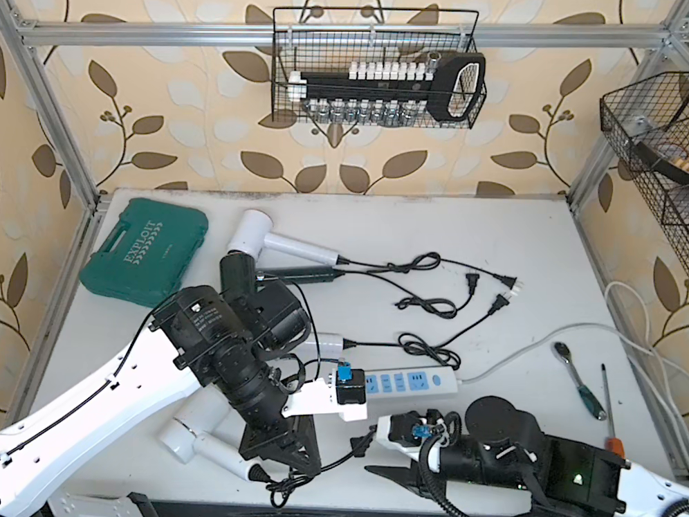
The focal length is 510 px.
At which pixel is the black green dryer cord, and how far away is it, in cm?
(436, 306), 103.2 cm
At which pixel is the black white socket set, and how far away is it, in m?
(446, 85), 0.848 m
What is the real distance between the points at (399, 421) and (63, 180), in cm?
94.2
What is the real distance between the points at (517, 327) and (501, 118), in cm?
44.2
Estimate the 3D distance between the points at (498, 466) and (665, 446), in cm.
51.5
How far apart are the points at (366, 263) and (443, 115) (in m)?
0.35
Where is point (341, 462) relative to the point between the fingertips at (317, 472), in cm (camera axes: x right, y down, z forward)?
2.8, -0.8, 0.7
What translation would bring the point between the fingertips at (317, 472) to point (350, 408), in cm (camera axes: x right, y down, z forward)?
3.3, -9.1, -5.3
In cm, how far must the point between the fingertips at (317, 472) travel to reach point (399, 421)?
11.3
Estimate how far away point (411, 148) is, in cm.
115.9
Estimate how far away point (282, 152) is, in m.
1.17
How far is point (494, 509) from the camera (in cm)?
79.2
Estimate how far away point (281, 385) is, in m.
0.56
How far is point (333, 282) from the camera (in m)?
1.06
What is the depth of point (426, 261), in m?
1.10
